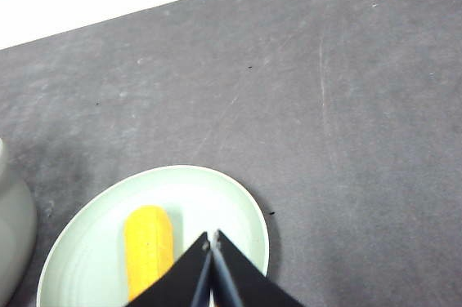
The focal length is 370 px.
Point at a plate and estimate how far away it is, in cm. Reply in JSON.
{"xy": [231, 196], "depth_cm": 34.2}
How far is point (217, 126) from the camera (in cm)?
43.8
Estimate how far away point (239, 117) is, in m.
0.440
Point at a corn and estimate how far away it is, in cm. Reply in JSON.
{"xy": [147, 248], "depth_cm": 29.6}
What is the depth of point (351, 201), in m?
0.326
